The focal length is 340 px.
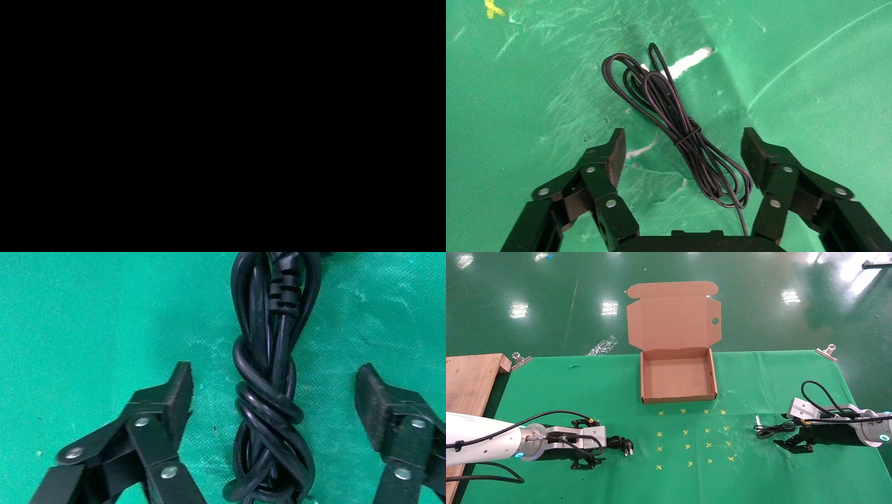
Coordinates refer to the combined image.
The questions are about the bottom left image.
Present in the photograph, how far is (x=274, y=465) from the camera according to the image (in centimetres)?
14.8

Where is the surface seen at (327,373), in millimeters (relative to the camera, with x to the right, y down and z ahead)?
(53, -3, 166)

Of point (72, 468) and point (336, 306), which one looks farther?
point (336, 306)

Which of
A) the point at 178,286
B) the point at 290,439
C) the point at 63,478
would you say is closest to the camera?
the point at 63,478

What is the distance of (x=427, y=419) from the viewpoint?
11.1 centimetres

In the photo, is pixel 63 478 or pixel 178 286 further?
pixel 178 286

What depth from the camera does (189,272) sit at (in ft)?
0.58

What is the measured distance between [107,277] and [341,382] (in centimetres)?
13.9

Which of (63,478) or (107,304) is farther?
(107,304)

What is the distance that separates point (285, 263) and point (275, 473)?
9.1cm

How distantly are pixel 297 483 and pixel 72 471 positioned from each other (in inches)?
3.69

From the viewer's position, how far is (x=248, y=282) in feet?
0.45

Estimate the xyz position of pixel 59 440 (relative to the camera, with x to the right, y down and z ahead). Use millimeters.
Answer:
(-100, 38, 219)

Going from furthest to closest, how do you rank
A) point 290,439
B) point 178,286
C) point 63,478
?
point 178,286, point 290,439, point 63,478

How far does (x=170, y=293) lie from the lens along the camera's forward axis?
7.19 inches

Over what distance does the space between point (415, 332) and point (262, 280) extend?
0.08m

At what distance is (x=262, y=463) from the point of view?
14.6 cm

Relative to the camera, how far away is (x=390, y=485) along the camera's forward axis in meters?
0.09

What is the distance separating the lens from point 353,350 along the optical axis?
16.0 centimetres

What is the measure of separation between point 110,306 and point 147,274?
1.11 inches

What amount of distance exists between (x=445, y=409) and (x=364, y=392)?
45mm

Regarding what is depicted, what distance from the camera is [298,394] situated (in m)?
0.17

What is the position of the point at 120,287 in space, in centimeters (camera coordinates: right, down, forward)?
(-5.6, -5.0, 19.1)
